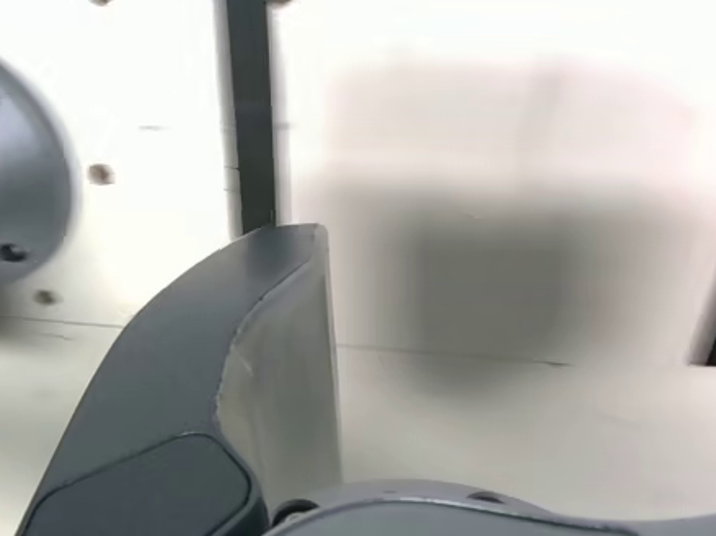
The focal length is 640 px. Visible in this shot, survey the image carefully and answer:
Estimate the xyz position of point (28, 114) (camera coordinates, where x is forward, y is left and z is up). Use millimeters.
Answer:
(230, 122, 57)

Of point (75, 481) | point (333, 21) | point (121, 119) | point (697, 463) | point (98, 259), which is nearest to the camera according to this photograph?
point (75, 481)

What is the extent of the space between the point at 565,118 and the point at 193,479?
0.644 feet

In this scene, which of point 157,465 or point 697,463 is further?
point 697,463

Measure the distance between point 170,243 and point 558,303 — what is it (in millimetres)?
160

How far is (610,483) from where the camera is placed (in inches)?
11.86

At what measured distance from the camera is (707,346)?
26.4 cm

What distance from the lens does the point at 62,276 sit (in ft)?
0.89

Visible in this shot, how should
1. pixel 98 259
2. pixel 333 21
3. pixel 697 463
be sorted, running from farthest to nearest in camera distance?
pixel 697 463 > pixel 98 259 > pixel 333 21

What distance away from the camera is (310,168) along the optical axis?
24.1 cm

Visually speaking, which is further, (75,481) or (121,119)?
(121,119)

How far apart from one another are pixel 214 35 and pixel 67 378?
180mm

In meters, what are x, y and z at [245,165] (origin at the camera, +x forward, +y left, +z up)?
(0.242, 0.043, 0.039)

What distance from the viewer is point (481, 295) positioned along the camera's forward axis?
260mm

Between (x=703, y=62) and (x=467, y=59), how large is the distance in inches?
2.98

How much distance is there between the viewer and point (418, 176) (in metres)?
0.24

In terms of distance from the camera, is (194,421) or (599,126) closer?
(194,421)

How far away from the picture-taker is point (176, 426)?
7.4cm

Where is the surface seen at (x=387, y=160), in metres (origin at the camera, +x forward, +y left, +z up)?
(0.237, -0.010, 0.039)

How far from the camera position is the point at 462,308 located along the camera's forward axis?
264 mm

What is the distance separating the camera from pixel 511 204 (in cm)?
24.2

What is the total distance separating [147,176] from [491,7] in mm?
140

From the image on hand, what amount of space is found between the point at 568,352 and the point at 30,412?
0.26m
